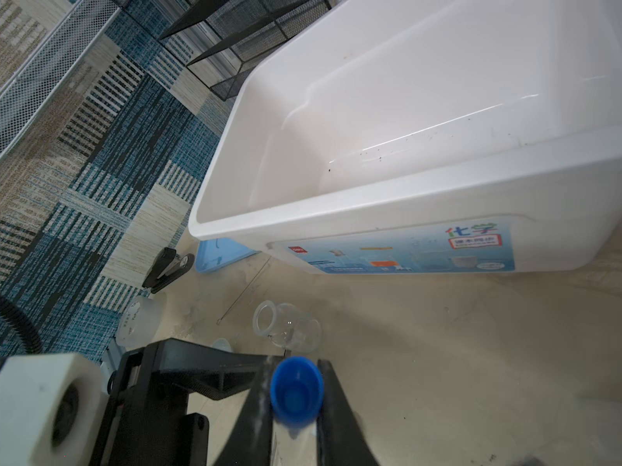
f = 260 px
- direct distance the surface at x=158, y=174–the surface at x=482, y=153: 0.71 metres
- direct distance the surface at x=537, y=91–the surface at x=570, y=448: 0.29 metres
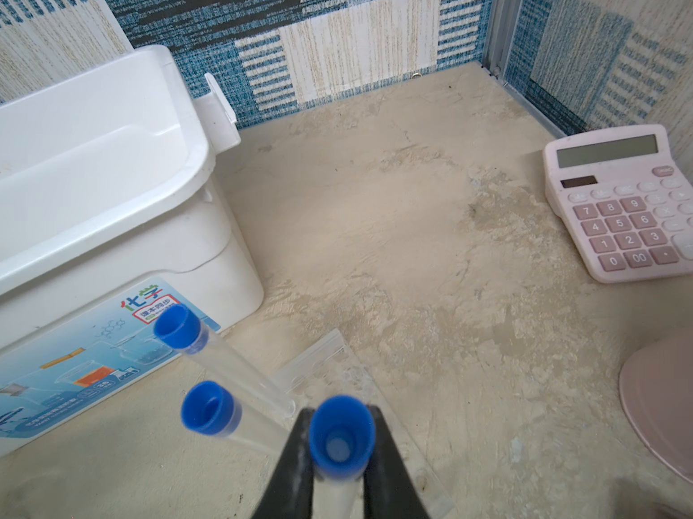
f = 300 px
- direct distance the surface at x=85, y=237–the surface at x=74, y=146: 0.23 metres
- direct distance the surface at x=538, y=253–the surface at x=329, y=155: 0.28 metres
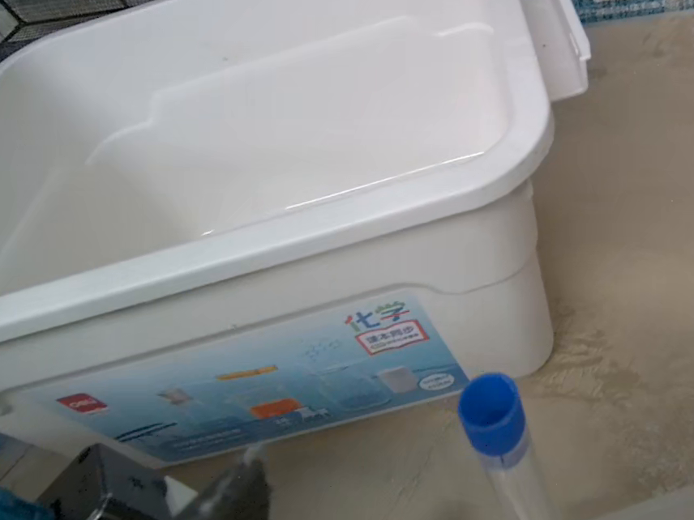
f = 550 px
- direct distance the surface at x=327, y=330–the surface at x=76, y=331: 0.09 metres
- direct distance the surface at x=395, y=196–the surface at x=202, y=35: 0.26 metres
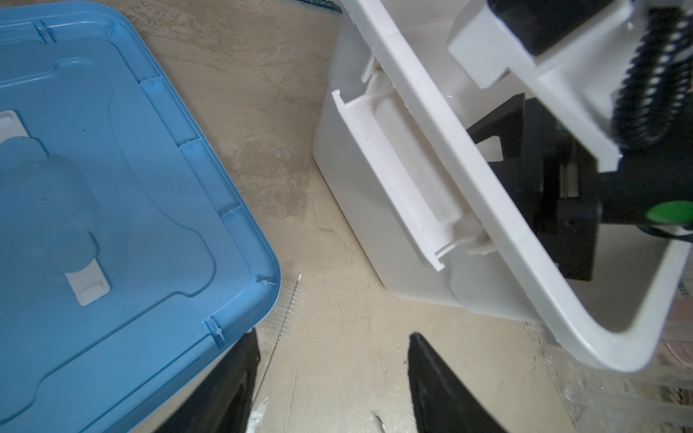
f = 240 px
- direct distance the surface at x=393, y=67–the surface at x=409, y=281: 0.16 metres
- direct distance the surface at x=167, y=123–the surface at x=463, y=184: 0.26 metres
